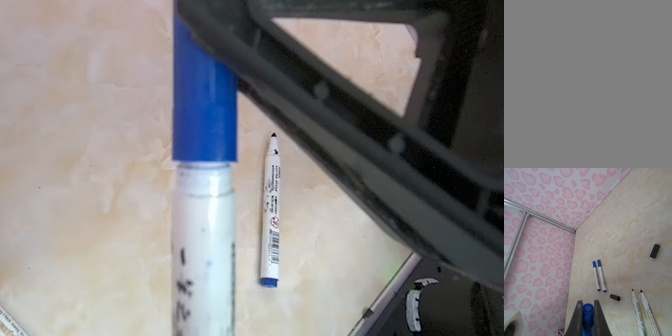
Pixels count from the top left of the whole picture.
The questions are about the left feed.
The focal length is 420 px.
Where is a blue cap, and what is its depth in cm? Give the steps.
Pixel: (204, 88)
Edges: (173, 83), (236, 83)
Size in pixels = 236 - 173 = 63 px
True size ≈ 1.3 cm
Distance from the camera = focal length × true size / size in pixels = 420 × 1.3 / 63 = 8.7 cm
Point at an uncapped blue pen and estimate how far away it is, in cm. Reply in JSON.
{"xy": [271, 210], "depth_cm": 34.5}
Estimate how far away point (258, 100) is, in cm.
9.5
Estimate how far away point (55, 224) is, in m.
0.272
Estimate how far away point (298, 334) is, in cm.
33.4
